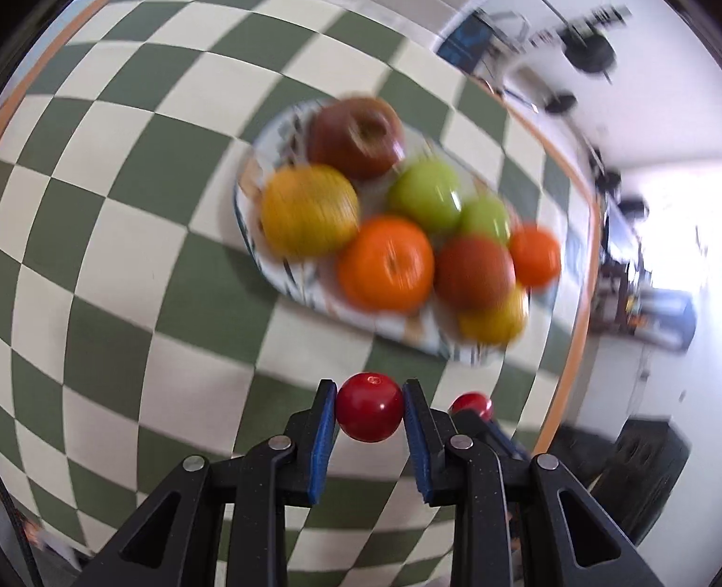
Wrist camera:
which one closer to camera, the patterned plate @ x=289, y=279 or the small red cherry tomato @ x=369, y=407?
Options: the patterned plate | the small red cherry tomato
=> the small red cherry tomato
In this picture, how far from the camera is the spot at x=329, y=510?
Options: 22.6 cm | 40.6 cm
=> 22.6 cm
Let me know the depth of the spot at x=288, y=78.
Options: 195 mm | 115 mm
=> 195 mm
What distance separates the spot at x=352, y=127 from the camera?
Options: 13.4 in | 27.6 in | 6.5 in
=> 6.5 in
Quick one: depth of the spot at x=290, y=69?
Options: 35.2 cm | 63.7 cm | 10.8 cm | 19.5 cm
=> 19.5 cm
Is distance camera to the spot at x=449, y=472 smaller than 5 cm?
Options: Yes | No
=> No
